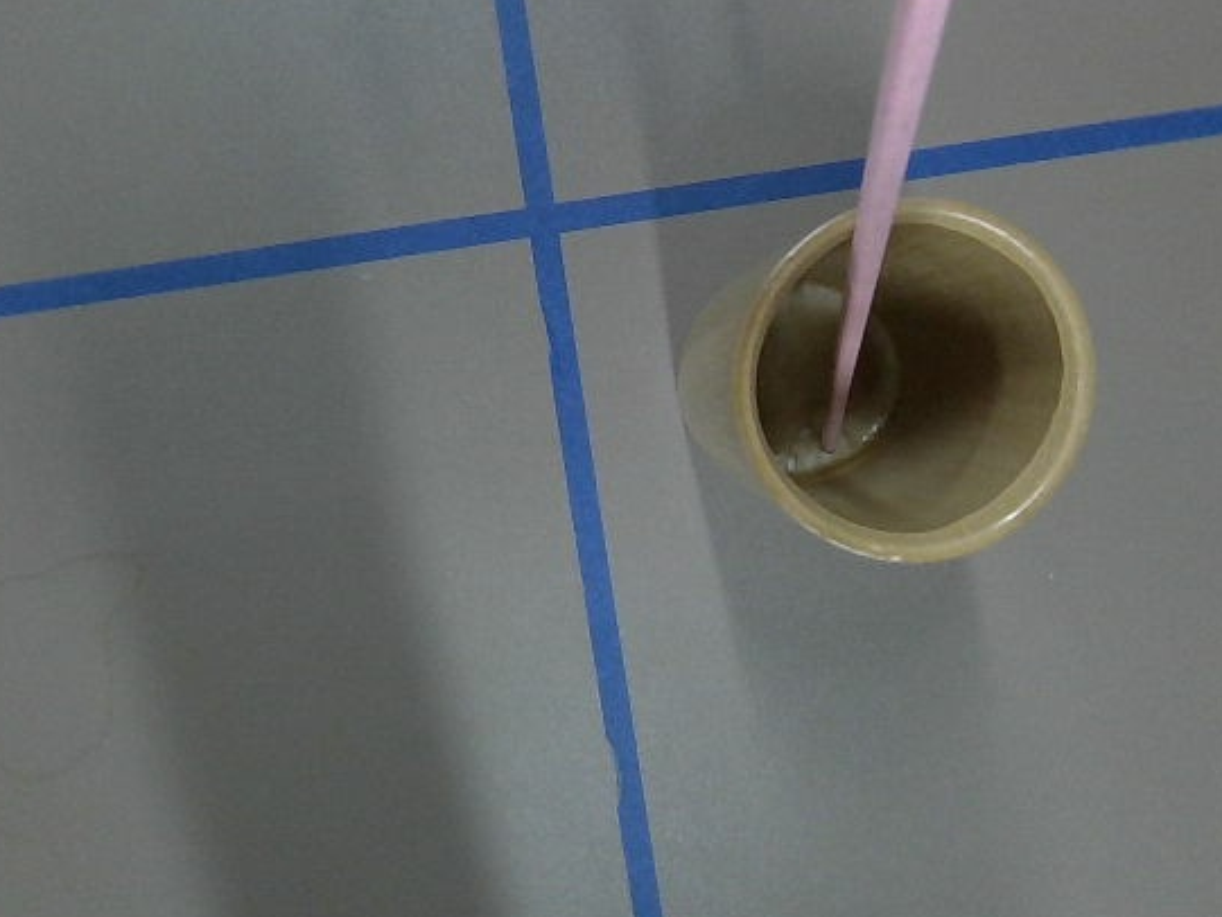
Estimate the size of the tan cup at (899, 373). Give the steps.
Actual size ≈ 8.1 cm
Edges: (791, 514), (1014, 226)
Apparent size = √((1014 - 791)² + (514 - 226)²) = 364 px
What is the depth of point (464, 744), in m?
0.36
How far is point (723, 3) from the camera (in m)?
0.35
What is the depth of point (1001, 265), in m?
0.24
